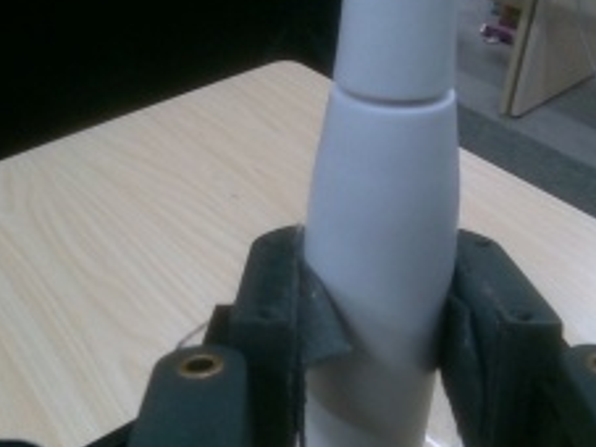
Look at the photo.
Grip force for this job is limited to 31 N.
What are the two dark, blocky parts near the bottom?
The gripper's jaws
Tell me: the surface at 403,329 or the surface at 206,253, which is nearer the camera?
surface at 403,329
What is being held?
A smooth, pale grey, tapered object with a seam near its top is being held.
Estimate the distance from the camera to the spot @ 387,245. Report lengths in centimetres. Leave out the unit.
8.2
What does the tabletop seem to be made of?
It seems to be made of light wood or wood-look laminate.
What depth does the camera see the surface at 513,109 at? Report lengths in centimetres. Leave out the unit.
179.0
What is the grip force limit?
31 N
